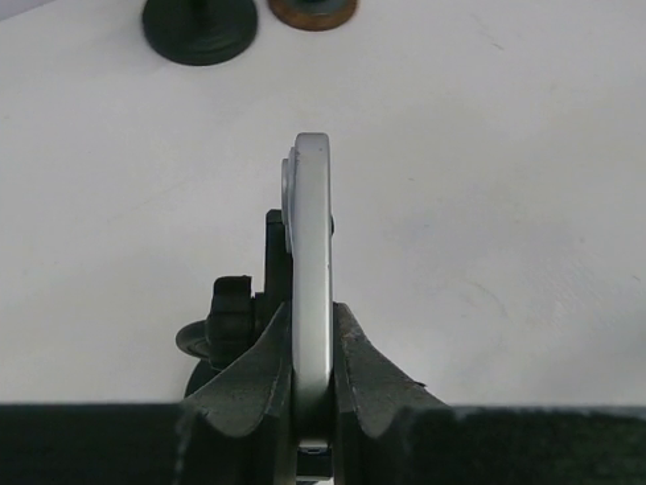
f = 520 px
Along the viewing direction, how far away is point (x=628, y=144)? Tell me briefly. The estimated depth of point (x=628, y=144) from the camera is 47.5 centimeters.
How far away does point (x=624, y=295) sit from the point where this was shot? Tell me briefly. Along the camera's viewing axis, point (x=624, y=295) is 40.6 centimeters out.
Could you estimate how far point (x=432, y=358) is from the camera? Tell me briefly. Measured from the camera, point (x=432, y=358) is 37.3 centimeters away.
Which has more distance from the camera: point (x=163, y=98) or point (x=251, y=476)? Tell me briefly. For point (x=251, y=476) versus point (x=163, y=98), the deeper object is point (x=163, y=98).
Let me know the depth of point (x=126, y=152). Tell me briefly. From where the picture was taken, point (x=126, y=152) is about 43.4 centimeters away.
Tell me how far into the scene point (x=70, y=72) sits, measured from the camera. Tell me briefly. The estimated depth of point (x=70, y=72) from the camera is 46.8 centimeters.
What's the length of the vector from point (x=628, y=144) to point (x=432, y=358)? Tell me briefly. Measured point to point, point (x=628, y=144) and point (x=432, y=358) are 28.5 centimeters apart.
